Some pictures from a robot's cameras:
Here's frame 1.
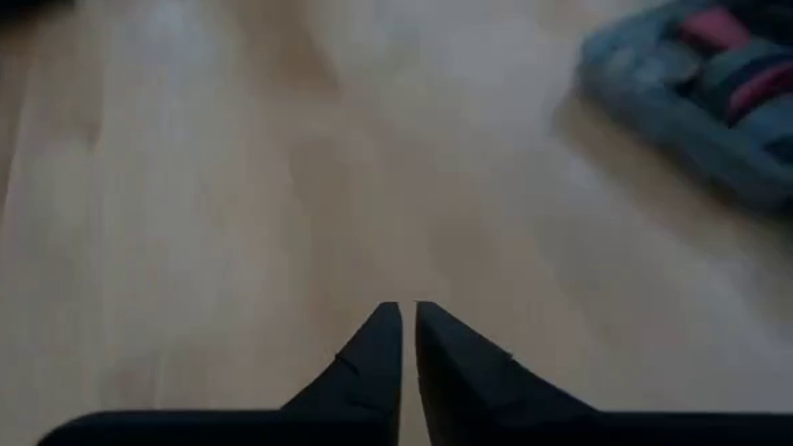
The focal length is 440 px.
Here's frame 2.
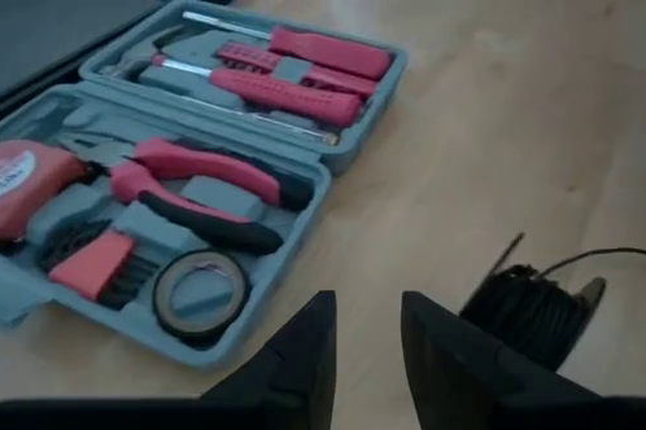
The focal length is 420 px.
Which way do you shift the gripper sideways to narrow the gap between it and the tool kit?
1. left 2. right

1.

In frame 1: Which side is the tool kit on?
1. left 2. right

2.

